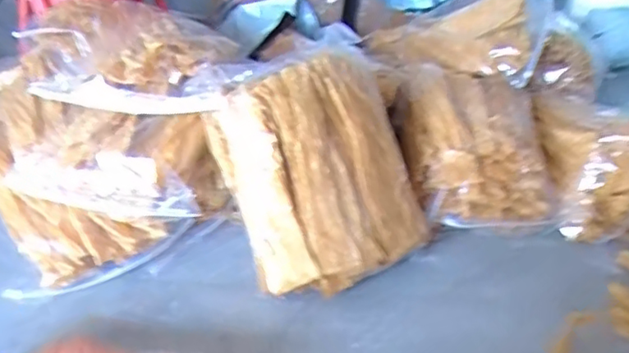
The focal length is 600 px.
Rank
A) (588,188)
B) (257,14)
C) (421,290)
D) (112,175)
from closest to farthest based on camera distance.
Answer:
(112,175) < (421,290) < (588,188) < (257,14)

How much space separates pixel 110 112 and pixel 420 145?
58.7 centimetres

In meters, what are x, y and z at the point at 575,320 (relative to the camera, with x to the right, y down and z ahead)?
(0.446, 0.246, 1.024)

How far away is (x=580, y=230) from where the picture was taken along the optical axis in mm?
1227

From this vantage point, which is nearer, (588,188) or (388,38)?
(588,188)

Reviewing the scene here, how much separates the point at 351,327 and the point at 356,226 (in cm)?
17.0

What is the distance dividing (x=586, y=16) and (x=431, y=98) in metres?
1.070

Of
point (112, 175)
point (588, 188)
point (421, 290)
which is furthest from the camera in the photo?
point (588, 188)

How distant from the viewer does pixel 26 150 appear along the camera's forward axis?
1024mm

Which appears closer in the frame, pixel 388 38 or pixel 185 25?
pixel 185 25

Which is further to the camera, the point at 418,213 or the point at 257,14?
the point at 257,14

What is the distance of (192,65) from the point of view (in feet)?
3.405

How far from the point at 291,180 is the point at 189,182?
193 millimetres

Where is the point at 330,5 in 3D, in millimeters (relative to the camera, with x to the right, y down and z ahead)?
(44, -471, 1649)

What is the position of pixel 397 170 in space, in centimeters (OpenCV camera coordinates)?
(15.2, -1.1, 110.0)

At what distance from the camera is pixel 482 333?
3.344ft

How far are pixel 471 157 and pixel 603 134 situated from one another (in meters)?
0.275

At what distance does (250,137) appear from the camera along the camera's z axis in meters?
1.000

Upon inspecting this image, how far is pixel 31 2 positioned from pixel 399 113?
86.3 centimetres

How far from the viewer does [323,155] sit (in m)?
1.009

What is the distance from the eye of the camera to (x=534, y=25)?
1286 millimetres

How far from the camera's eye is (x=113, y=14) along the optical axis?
1.254m

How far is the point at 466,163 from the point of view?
112.5 cm
